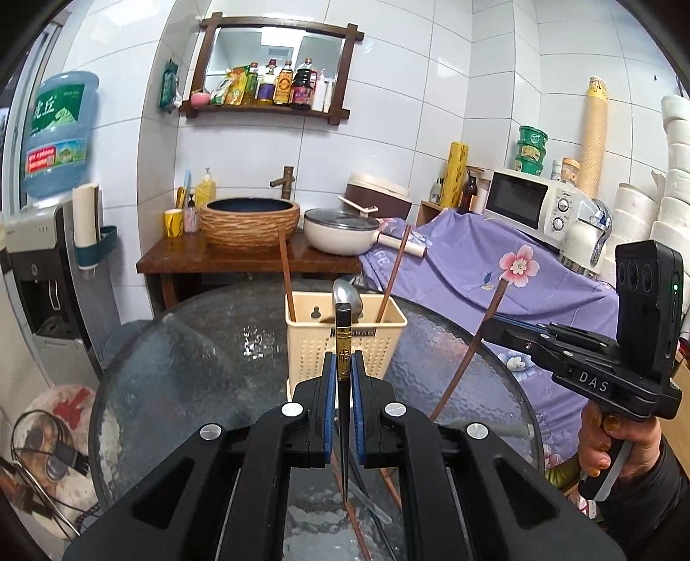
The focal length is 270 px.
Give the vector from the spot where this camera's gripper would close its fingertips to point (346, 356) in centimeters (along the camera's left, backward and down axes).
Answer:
(-0.1, 1.5, -0.5)

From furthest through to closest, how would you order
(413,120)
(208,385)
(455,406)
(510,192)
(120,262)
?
1. (413,120)
2. (510,192)
3. (120,262)
4. (455,406)
5. (208,385)

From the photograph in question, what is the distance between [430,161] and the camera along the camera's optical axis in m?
1.279

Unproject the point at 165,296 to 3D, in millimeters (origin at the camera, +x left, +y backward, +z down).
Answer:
(625, -769, 21)

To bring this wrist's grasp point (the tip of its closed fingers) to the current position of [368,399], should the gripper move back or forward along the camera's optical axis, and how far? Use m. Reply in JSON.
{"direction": "back", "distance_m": 0.047}

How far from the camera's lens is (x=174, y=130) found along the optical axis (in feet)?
2.657

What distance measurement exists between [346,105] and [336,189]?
42.9cm

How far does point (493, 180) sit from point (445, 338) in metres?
0.858

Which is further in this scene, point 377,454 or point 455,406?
point 455,406

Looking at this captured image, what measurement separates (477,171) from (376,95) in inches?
24.86

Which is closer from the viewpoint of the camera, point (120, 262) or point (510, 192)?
point (120, 262)

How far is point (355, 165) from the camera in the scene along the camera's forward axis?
46.82 inches

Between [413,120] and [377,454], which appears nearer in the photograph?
[377,454]

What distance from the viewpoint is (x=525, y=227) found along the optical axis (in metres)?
0.846

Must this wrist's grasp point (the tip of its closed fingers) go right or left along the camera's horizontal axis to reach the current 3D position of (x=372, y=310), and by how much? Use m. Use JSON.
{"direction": "right", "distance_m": 0.038}

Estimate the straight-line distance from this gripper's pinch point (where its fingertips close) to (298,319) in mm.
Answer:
223

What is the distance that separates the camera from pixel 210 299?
1.850 ft

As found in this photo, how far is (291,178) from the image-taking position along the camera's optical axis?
1069 mm

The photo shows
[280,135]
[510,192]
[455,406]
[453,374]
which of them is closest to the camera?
[455,406]

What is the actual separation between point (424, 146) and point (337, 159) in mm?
494

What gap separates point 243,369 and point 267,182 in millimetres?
965

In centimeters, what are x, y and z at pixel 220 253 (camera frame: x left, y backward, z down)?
(42.0, -81.8, -12.4)

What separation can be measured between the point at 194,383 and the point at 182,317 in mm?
196

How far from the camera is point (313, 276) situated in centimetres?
91.5

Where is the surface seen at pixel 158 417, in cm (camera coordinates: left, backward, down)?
(26.2, -27.1, 17.8)

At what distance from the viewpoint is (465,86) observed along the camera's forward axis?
1.085 meters

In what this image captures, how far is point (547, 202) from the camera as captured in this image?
717 mm
